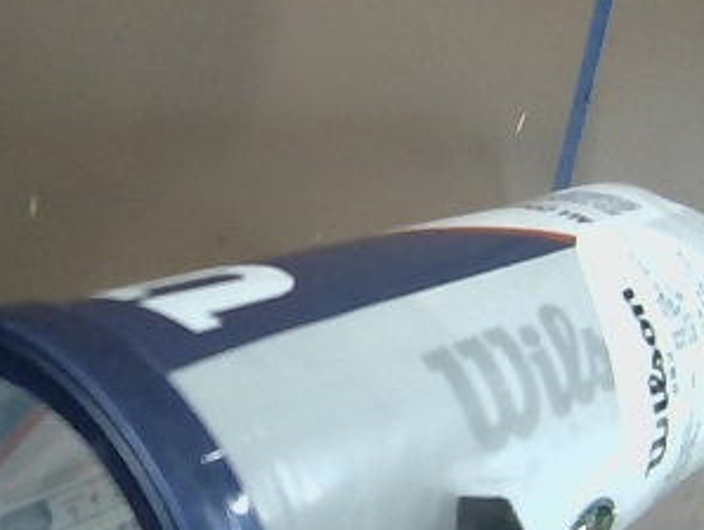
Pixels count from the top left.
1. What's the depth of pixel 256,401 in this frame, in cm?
Approximately 13.4 cm.
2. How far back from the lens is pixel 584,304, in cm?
It's 19.9 cm away.
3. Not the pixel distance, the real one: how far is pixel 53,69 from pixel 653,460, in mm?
roughly 128 mm
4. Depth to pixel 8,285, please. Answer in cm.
Its depth is about 17.9 cm.
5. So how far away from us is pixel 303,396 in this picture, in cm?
Close to 13.9 cm.
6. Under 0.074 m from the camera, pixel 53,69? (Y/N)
N
